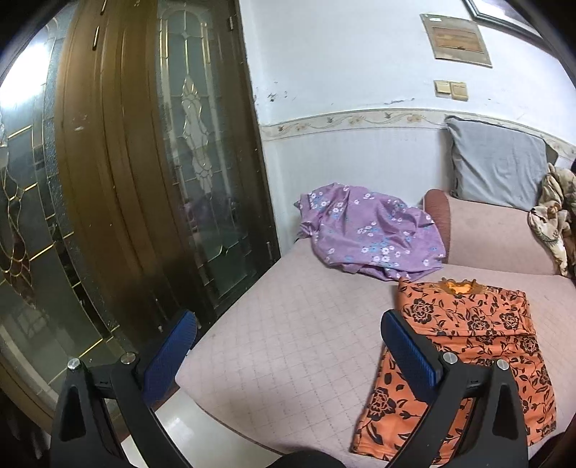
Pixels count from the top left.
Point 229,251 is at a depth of 1069 millimetres.
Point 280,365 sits 420 millimetres from the camera.
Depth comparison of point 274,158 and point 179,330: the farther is point 274,158.
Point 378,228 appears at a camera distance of 759 millimetres.
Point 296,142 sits 1131 millimetres from the camera.
